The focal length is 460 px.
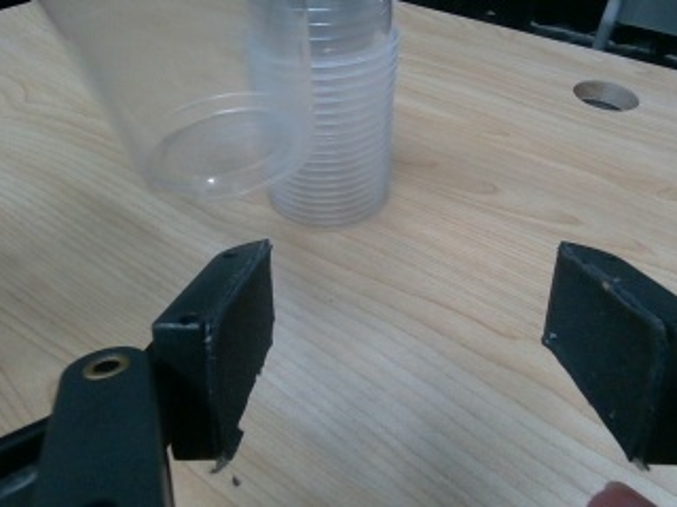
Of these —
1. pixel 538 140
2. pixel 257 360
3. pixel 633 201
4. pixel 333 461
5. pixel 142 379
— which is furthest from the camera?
pixel 538 140

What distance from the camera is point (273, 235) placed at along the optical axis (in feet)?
0.814

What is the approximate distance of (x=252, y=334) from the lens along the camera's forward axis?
0.090m

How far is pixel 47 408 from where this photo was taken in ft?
0.604

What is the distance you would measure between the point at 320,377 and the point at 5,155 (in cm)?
25.9

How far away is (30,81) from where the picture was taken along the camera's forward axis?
1.219ft

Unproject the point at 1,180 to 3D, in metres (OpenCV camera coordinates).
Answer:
(-0.201, -0.044, 0.285)

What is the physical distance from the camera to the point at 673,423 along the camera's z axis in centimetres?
6.8

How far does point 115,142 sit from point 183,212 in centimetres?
9.3

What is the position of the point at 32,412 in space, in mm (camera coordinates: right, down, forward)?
(-117, 61, 183)

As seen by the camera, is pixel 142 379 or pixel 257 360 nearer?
pixel 142 379

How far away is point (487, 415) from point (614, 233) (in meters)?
0.138

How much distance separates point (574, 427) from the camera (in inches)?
6.77

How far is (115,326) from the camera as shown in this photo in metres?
0.210

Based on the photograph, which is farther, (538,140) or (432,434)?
(538,140)

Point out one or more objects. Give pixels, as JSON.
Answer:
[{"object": "held cup", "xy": [204, 117]}]

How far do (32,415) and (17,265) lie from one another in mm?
89

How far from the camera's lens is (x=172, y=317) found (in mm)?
72
